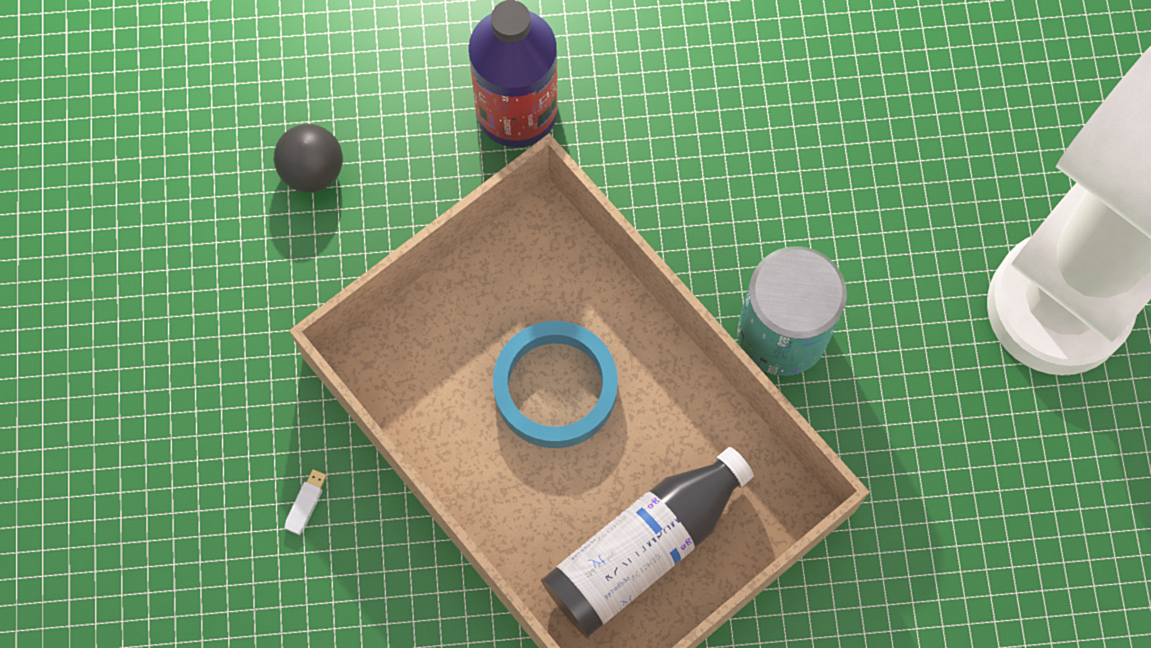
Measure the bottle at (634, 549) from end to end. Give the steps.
True span ≈ 18.4 cm
Opposite edges: (561, 610), (744, 459)
Span in the image = √((744 − 561)² + (610 − 459)²) = 237 px
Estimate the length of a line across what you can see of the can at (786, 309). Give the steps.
True span ≈ 7.2 cm
Opposite edges: (745, 296), (835, 326)
Span in the image = √((835 − 745)² + (326 − 296)²) = 95 px
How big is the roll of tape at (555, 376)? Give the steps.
True span ≈ 10.4 cm
Opposite edges: (555, 320), (555, 447)
Span in the image = 447 − 320 = 127 px
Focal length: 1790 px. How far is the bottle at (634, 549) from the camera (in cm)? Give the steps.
Depth = focal length × true span / span in the image = 1790 × 18.4 / 237 = 139.0 cm
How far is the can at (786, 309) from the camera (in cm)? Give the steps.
Depth = focal length × true span / span in the image = 1790 × 7.2 / 95 = 135.7 cm
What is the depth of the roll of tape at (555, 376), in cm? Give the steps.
Depth = focal length × true span / span in the image = 1790 × 10.4 / 127 = 146.6 cm
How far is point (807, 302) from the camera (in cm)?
135.3
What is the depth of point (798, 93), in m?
1.527
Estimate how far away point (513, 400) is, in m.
1.440
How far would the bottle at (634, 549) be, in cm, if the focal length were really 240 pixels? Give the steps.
Depth = focal length × true span / span in the image = 240 × 18.4 / 237 = 18.6 cm
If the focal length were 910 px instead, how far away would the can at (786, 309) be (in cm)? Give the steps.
Depth = focal length × true span / span in the image = 910 × 7.2 / 95 = 69.0 cm
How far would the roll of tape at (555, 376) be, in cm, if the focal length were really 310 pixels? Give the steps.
Depth = focal length × true span / span in the image = 310 × 10.4 / 127 = 25.4 cm
